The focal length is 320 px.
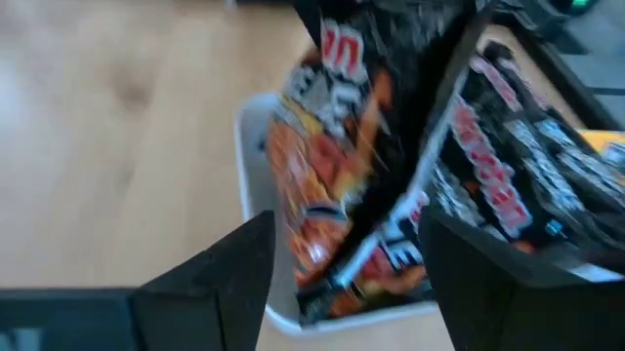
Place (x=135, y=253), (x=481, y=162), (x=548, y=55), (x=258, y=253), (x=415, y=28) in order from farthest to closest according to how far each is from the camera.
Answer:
(x=548, y=55)
(x=135, y=253)
(x=481, y=162)
(x=415, y=28)
(x=258, y=253)

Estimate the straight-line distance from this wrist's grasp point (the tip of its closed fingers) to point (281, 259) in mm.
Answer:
119

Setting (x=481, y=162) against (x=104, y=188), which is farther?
(x=104, y=188)

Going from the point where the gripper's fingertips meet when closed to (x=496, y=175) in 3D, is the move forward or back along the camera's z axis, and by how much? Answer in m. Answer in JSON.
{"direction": "forward", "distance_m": 0.050}

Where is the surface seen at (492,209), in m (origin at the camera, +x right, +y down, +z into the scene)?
(0.090, 0.017, 0.157)

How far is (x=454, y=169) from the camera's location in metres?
0.17

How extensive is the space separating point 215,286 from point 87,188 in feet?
0.71

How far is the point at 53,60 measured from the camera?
28.4 centimetres

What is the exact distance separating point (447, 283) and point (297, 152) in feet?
0.29

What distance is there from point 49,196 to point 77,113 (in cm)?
7.8

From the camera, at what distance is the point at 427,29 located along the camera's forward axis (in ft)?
0.37

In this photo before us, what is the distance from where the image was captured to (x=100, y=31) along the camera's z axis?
31.6cm

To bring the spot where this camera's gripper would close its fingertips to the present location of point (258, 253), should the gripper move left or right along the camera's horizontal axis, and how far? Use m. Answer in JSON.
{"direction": "left", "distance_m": 0.024}

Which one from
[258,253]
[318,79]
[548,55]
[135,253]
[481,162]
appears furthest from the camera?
[548,55]

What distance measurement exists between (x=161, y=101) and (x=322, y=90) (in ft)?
0.64

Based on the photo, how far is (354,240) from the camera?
0.14 meters

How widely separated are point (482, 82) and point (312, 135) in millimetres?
109

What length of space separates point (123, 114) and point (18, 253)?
0.405 ft

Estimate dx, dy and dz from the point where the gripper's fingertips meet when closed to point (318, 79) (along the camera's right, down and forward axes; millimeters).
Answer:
(-7, -61, 35)

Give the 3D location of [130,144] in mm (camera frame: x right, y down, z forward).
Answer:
(-142, -23, 250)

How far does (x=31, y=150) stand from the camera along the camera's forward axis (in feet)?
0.76

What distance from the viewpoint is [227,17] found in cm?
36.7

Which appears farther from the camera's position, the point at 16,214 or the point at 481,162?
the point at 16,214

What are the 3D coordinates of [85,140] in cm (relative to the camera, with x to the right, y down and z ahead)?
(-17.4, -2.6, 24.4)

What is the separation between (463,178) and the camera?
16.8 cm

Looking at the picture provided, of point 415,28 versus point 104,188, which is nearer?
point 415,28

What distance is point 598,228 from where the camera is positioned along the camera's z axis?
0.449 feet
